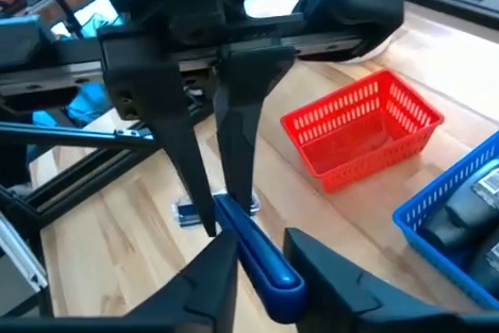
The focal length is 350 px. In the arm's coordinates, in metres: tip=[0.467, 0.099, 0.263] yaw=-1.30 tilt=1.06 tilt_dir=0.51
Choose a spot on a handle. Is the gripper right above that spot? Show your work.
Handle: at (268, 269)
Where the gripper would land: (268, 248)
Offset right in the image ≈ 0.005 m
Offset up in the image ≈ -0.015 m
Image right, in the arm's axes = (cos(yaw), sin(yaw)) = (cos(-1.30), sin(-1.30)) = (0.267, -0.964)
Image up, in the arm's axes = (-sin(yaw), cos(yaw)) = (0.964, 0.267)
Move = offset right × image right + offset up × image up = 0.005 × (0.267, -0.964) + (-0.015) × (0.964, 0.267) = (-0.013, -0.009) m
Target = tip + move = (0.467, 0.099) + (-0.013, -0.009) = (0.454, 0.090) m
Distance to move = √((-0.013)² + (-0.009)²) = 0.016 m
Lined up (within 0.02 m)? 0.016 < 0.02, so yes
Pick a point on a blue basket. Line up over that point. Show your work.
Blue basket: at (417, 216)
Where the gripper would land: (268, 248)
Offset right in the image ≈ 0.085 m
Offset up in the image ≈ 0.134 m
Image right, in the arm's axes = (cos(yaw), sin(yaw)) = (cos(-1.30), sin(-1.30)) = (0.267, -0.964)
Image up, in the arm's axes = (-sin(yaw), cos(yaw)) = (0.964, 0.267)
Move = offset right × image right + offset up × image up = 0.085 × (0.267, -0.964) + 0.134 × (0.964, 0.267) = (0.152, -0.046) m
Target = tip + move = (0.467, 0.099) + (0.152, -0.046) = (0.619, 0.053) m
Distance to move = √(0.152² + (-0.046)²) = 0.159 m
Already lined up (within 0.02 m)? 0.159 ≥ 0.02, so no
